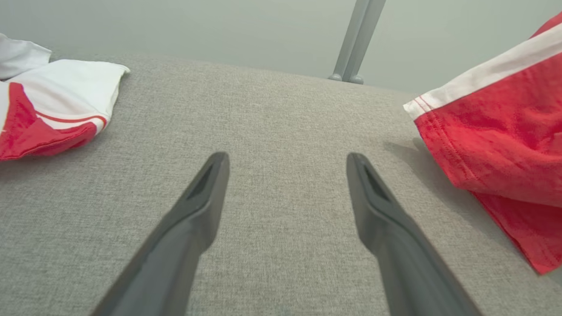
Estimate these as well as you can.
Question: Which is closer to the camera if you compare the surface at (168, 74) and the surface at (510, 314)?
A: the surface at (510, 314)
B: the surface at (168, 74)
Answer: A: the surface at (510, 314)

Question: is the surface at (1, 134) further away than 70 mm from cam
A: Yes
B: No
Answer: A: Yes

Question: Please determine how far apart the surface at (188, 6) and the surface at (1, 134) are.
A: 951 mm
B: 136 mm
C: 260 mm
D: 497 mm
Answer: D: 497 mm

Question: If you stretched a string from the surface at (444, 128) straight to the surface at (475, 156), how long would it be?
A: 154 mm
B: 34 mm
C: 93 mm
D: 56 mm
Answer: B: 34 mm

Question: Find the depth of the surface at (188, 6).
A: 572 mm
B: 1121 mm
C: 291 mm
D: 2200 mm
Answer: A: 572 mm

